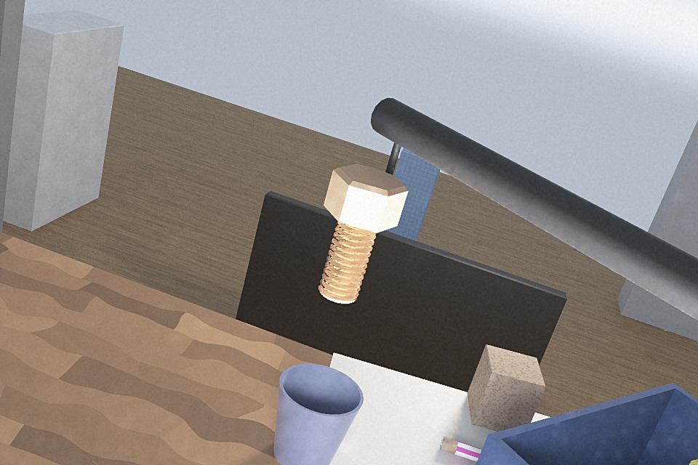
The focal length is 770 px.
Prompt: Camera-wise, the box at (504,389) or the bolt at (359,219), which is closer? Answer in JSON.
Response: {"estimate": "bolt"}

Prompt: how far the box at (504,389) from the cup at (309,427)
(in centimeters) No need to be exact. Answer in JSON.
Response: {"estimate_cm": 27}

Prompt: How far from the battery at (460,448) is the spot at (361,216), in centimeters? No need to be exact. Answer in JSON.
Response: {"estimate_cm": 66}

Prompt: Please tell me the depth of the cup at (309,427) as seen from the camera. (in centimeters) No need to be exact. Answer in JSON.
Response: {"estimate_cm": 70}

